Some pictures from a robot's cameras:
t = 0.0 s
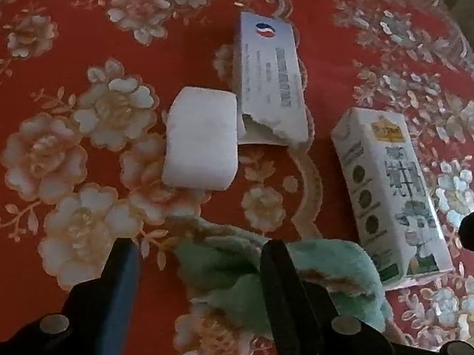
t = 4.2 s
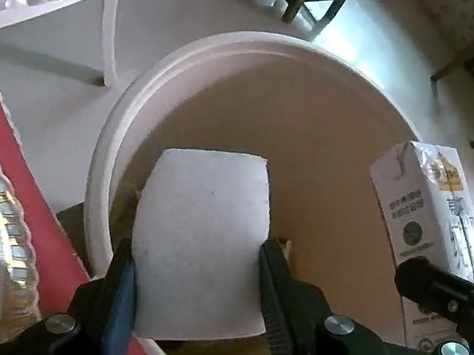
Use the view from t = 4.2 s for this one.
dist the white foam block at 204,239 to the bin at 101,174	100 mm
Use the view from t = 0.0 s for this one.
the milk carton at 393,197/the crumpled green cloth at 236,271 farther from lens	The milk carton
